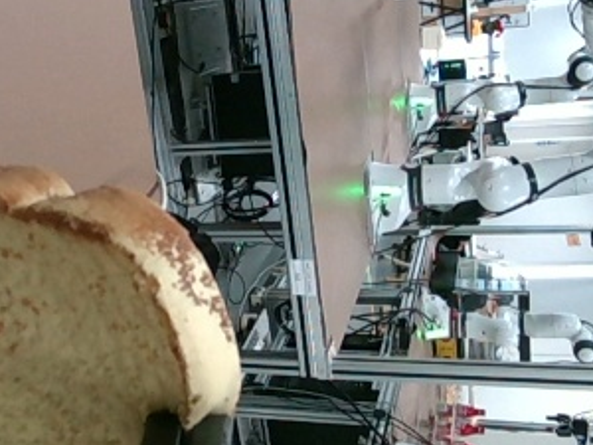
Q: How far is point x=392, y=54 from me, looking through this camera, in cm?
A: 254.7 centimeters
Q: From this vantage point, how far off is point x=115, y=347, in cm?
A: 15.2 centimeters
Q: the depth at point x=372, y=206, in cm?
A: 211.9 centimeters
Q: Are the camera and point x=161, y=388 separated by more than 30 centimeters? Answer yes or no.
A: no
